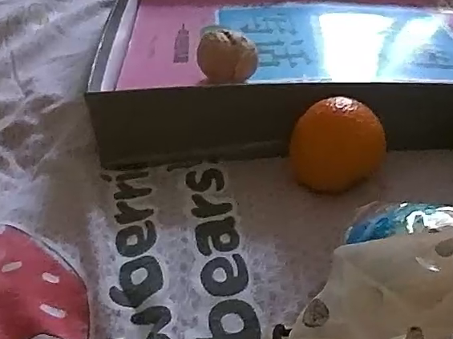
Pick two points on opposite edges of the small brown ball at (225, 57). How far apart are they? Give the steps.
Physical size ≈ 3.3 cm
Edges: (197, 48), (257, 68)
Apparent size = √((257 − 197)² + (68 − 48)²) = 63 px
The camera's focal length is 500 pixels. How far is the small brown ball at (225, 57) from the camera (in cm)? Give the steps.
Distance from the camera = focal length × physical size ÷ apparent size = 500 × 3.3 ÷ 63 = 26.2 cm
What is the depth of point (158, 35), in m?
0.303
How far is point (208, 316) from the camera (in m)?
0.160
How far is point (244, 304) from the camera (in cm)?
16.5
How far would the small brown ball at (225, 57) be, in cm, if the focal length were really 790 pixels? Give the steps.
Distance from the camera = focal length × physical size ÷ apparent size = 790 × 3.3 ÷ 63 = 41.4 cm
